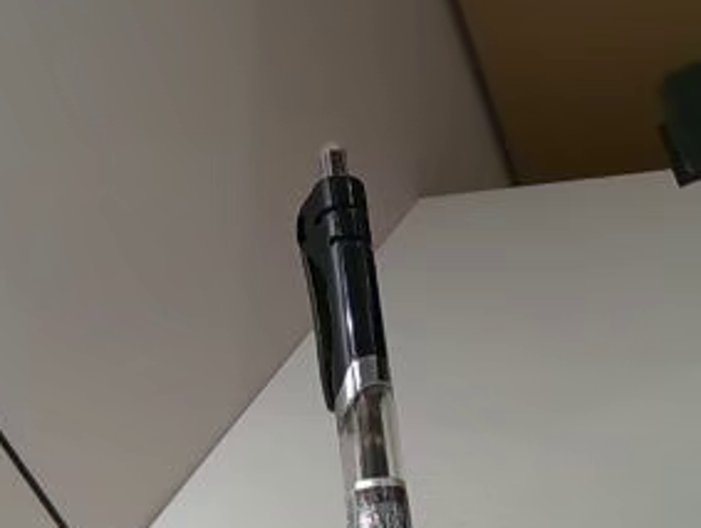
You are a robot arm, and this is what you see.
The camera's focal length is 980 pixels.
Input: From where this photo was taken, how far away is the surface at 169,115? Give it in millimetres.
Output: The camera sees the surface at 169,115 at a depth of 619 millimetres.
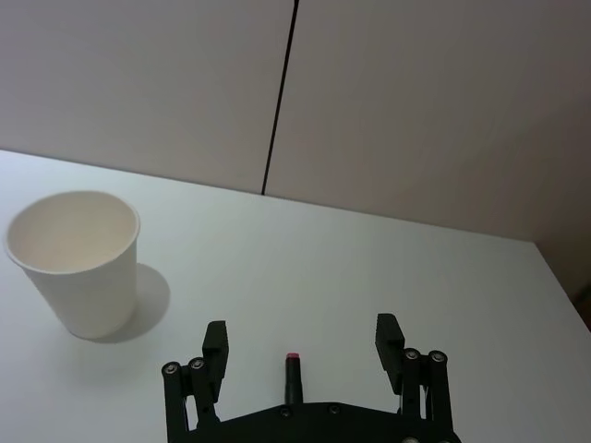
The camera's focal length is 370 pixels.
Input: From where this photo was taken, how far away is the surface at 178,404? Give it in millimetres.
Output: The camera sees the surface at 178,404 at a depth of 127 millimetres.
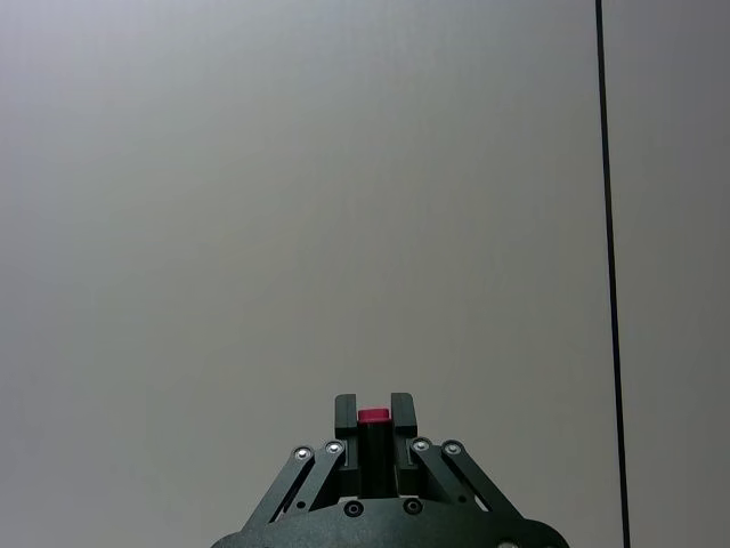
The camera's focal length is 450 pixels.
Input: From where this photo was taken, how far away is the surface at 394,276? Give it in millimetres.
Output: The camera sees the surface at 394,276 at a depth of 362 millimetres.
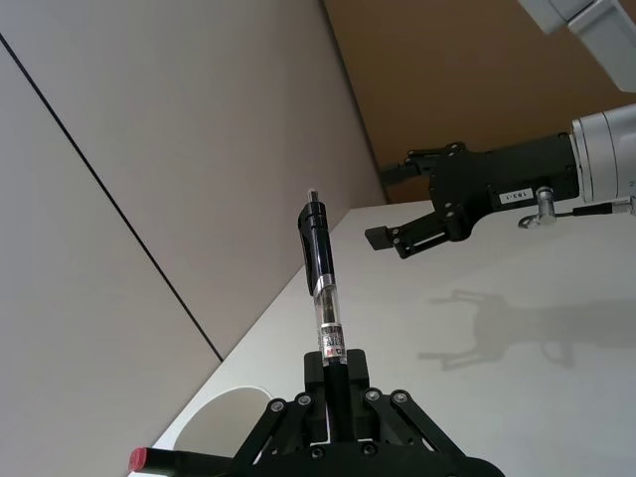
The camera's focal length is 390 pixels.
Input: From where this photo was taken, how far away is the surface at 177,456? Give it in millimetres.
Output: The camera sees the surface at 177,456 at a depth of 277 millimetres.
